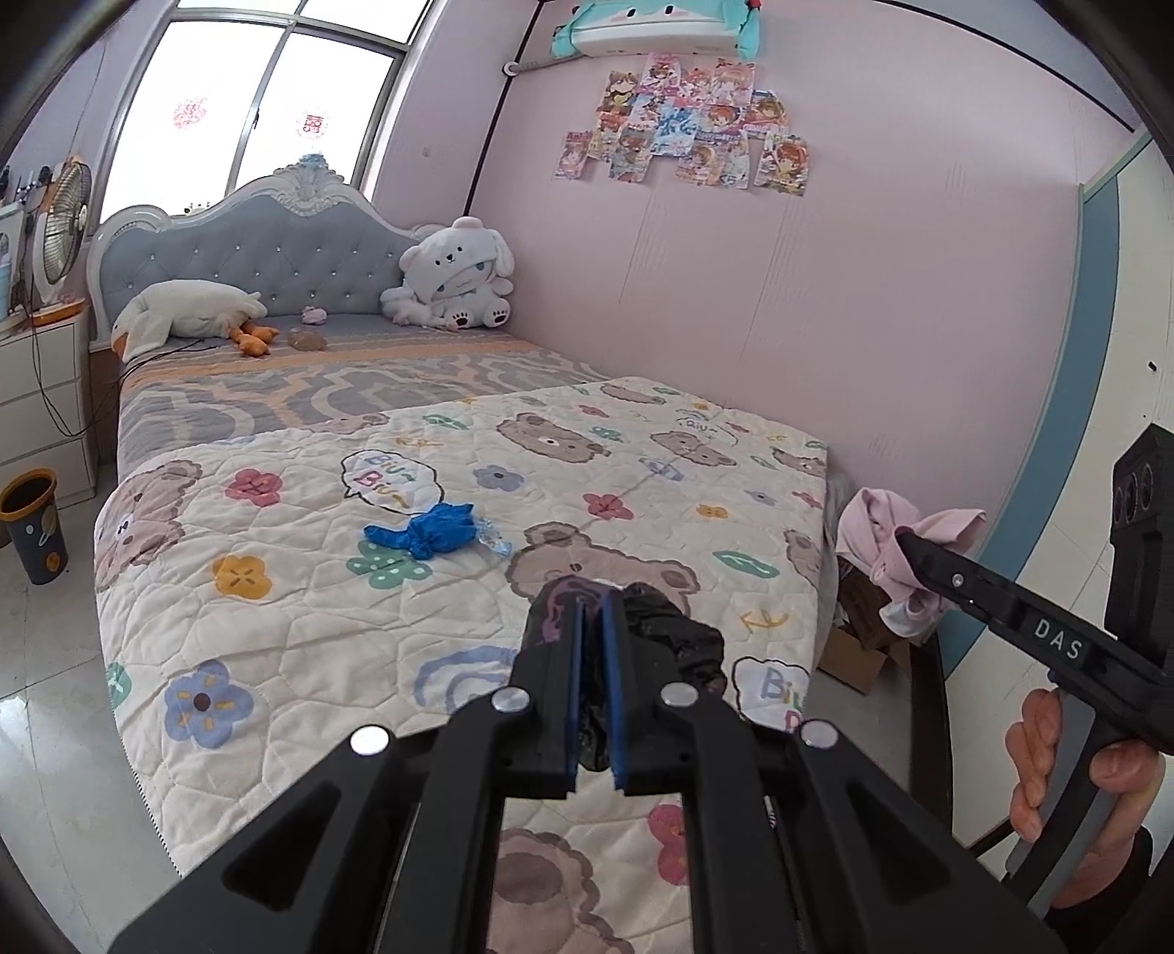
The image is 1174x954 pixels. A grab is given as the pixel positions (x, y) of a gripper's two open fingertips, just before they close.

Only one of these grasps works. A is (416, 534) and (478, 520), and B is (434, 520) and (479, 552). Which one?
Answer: B

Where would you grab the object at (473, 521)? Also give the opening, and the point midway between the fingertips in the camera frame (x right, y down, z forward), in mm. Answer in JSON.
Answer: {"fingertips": [[429, 509], [470, 546]], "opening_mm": 90, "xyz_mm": [-169, 34, 534]}

